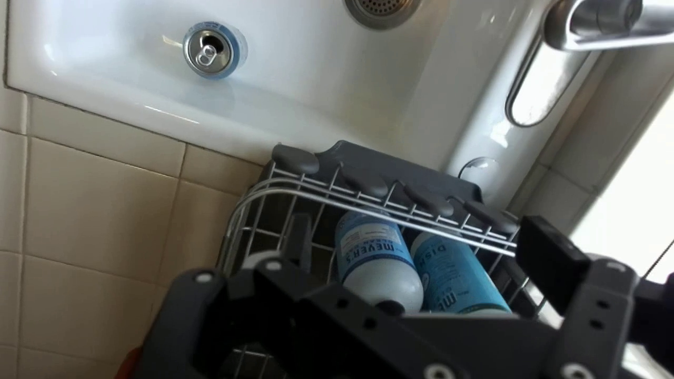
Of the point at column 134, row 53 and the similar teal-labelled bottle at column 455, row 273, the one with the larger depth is the point at column 134, row 53.
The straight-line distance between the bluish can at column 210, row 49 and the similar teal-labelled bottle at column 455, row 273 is 363 millimetres.
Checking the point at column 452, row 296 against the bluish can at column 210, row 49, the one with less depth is the point at column 452, row 296.
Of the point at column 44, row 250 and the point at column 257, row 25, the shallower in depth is the point at column 44, row 250.
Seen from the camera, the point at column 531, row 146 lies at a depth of 448 millimetres.
